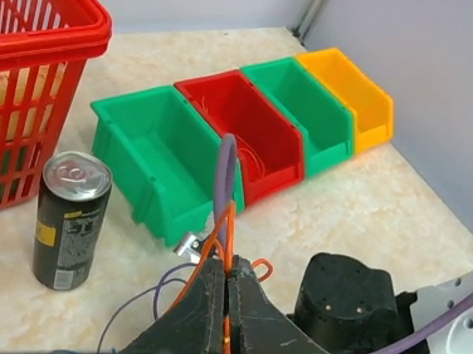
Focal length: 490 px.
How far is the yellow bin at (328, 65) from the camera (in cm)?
83.7
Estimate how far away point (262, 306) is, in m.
0.10
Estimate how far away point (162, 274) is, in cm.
54.3
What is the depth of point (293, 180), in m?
0.67
